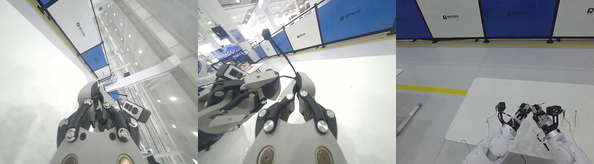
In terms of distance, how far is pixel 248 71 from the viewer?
145.0 cm

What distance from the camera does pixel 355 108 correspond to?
0.700 ft

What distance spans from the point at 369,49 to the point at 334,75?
1.72 meters

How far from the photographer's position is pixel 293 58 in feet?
8.56

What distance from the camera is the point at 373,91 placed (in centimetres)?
22.6

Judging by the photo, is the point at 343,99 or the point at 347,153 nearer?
the point at 347,153

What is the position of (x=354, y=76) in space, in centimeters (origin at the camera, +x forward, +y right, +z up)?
(29.6, 23.9, 1.3)

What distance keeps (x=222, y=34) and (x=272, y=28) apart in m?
2.75

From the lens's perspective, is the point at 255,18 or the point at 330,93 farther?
the point at 255,18

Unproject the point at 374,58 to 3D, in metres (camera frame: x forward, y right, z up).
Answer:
(0.316, 0.347, 0.092)

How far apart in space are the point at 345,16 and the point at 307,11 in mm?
1044

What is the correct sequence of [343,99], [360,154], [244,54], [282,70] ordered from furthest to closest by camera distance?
[244,54]
[282,70]
[343,99]
[360,154]

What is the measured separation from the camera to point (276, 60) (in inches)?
126.86

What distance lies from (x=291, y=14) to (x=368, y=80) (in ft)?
19.43

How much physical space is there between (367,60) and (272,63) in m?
3.37

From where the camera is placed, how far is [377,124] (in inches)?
6.69

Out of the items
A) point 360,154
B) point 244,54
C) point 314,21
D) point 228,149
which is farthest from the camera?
point 244,54

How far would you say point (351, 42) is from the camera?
1.80 metres

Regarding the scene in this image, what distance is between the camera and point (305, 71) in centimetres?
48.2

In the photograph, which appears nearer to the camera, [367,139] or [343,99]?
[367,139]

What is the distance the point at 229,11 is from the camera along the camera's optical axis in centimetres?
377.2

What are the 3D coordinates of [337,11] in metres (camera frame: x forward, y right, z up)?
(1.679, 0.947, 1.636)

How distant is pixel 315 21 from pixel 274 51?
8.153 feet
